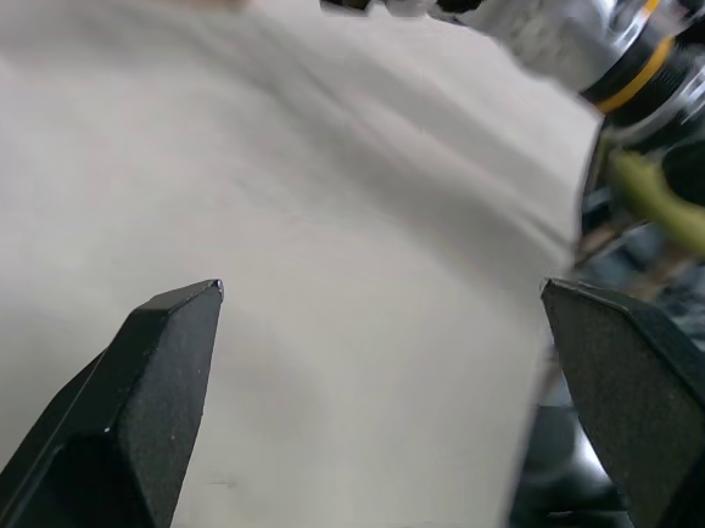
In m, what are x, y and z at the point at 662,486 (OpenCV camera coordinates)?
(0.044, 0.032, 0.067)

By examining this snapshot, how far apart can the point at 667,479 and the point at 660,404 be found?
0.034 ft

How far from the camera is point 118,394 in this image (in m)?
0.061

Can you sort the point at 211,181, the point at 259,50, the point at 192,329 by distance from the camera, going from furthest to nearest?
the point at 259,50 → the point at 211,181 → the point at 192,329

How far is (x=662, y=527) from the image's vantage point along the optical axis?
0.066 m

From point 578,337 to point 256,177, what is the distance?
0.210 metres

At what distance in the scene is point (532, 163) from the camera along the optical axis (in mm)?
417

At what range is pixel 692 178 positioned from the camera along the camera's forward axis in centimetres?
31.2

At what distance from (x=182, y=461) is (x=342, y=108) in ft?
1.005

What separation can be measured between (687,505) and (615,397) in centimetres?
1.7

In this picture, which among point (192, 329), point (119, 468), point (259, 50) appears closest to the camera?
point (119, 468)

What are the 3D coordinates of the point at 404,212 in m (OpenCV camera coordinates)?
(0.032, -0.032, 0.301)

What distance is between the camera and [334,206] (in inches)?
10.93

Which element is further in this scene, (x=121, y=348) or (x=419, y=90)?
(x=419, y=90)

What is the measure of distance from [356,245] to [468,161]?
15.3 cm

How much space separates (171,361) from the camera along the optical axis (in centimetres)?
7.4

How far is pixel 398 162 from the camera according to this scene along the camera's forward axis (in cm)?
33.2

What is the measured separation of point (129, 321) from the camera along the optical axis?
0.076 m

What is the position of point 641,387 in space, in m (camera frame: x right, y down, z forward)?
(0.044, 0.019, 0.072)

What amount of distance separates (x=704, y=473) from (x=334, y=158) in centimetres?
26.7

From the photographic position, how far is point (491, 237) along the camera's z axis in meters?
0.322

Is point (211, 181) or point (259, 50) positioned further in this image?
point (259, 50)
